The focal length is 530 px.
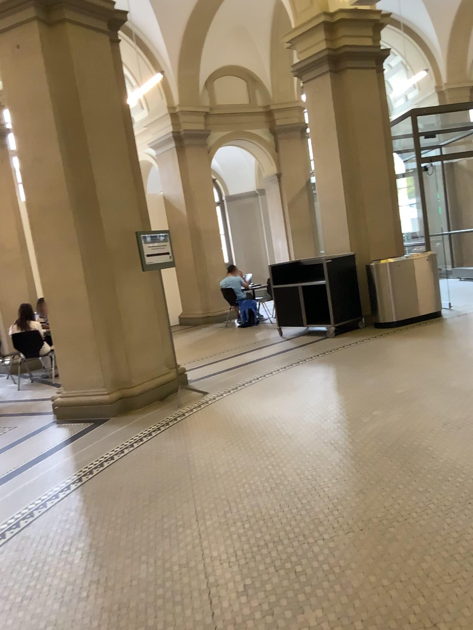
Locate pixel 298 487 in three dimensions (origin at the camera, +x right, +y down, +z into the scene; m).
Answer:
(0.36, 1.05, 3.16)

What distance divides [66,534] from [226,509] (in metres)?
0.94

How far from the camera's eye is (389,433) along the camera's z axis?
12.3 ft

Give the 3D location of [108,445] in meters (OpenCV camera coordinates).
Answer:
(-1.08, 1.10, 4.39)

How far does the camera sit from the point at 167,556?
8.66 ft

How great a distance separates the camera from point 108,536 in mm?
2930

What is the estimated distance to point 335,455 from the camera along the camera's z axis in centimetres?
354

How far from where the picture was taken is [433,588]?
212cm

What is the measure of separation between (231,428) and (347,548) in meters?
2.05

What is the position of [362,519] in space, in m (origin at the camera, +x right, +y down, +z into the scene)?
(0.64, 1.05, 2.69)

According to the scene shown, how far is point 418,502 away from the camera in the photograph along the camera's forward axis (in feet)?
9.07

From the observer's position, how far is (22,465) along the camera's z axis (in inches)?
166

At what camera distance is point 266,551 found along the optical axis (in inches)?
100

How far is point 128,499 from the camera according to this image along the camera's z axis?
3.35m

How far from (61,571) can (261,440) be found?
1771 millimetres
